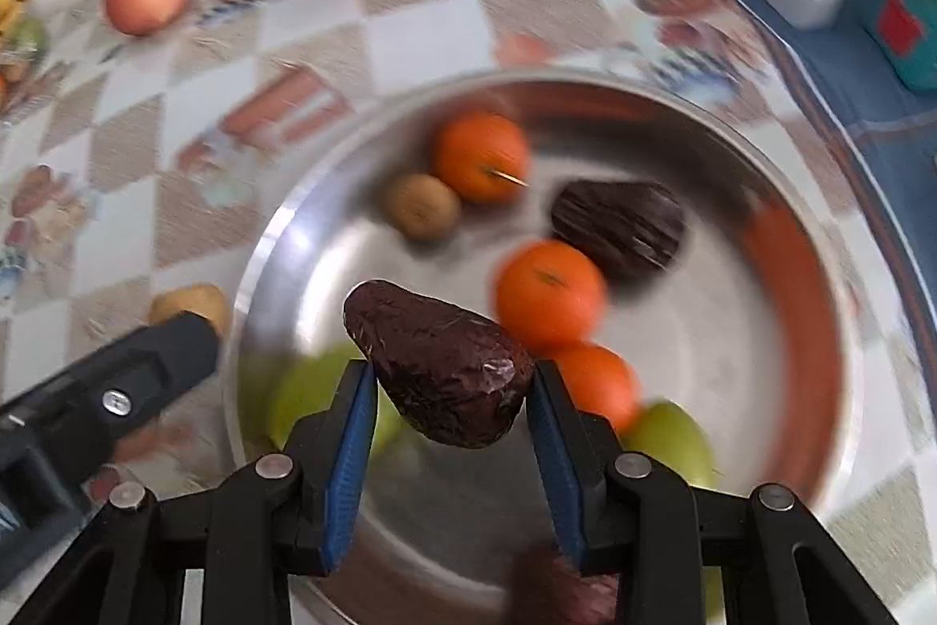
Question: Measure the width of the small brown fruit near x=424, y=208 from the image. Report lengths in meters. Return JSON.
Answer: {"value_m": 0.029}

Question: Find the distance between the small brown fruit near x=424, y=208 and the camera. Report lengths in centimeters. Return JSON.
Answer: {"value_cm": 18.7}

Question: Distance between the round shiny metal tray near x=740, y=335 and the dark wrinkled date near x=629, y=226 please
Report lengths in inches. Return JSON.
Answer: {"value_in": 2.6}

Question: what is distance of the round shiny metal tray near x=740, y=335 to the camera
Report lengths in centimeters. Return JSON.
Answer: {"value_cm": 16.7}

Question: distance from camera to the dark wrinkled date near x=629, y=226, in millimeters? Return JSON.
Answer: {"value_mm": 164}

